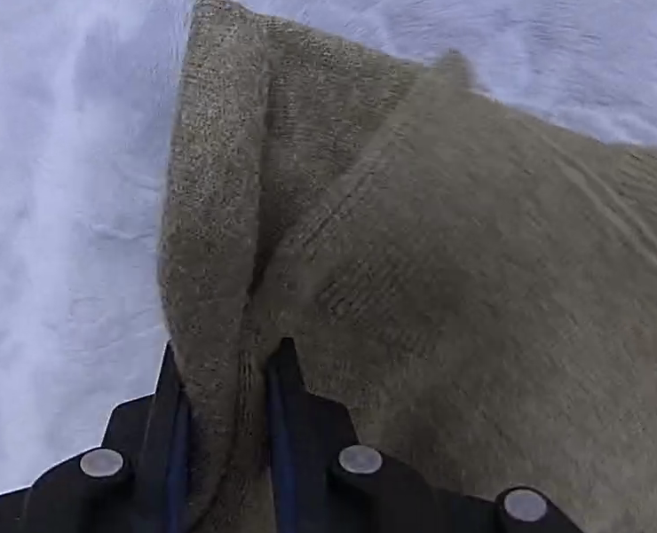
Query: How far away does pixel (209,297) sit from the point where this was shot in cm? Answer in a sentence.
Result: Pixel (209,297) appears at a camera distance of 10.7 centimetres.
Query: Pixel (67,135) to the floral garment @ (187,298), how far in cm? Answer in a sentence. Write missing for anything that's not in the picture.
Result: missing
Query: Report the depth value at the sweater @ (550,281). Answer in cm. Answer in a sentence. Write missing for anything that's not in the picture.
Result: The estimated depth of the sweater @ (550,281) from the camera is 14.1 centimetres.
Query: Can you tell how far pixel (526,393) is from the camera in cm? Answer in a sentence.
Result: The depth of pixel (526,393) is 14.0 centimetres.
